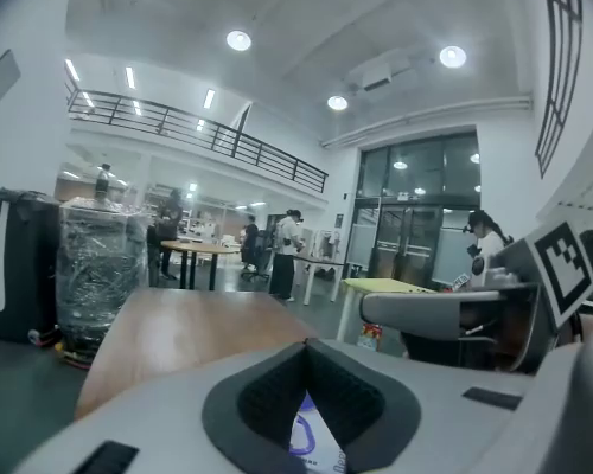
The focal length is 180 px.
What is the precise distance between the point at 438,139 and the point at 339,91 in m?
2.837

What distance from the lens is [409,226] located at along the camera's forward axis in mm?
4090

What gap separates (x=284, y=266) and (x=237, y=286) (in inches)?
40.27

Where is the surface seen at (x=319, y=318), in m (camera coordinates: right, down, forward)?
(0.330, 1.168, 2.396)

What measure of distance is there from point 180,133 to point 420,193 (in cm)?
591.2

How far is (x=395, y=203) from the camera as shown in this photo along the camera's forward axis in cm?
443.3

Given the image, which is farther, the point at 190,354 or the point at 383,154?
the point at 383,154

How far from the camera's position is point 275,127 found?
497.3 centimetres

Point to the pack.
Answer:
(314, 442)

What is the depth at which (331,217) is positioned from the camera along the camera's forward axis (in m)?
5.732

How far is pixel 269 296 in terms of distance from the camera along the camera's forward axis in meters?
0.818

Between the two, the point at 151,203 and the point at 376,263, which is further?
the point at 376,263

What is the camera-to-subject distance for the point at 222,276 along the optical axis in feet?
11.856

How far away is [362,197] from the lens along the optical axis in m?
5.318

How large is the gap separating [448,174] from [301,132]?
444.5cm

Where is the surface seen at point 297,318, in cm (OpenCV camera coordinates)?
(0.1, 30.7, 63.3)

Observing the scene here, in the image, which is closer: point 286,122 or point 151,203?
point 151,203

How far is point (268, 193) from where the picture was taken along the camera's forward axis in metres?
5.120
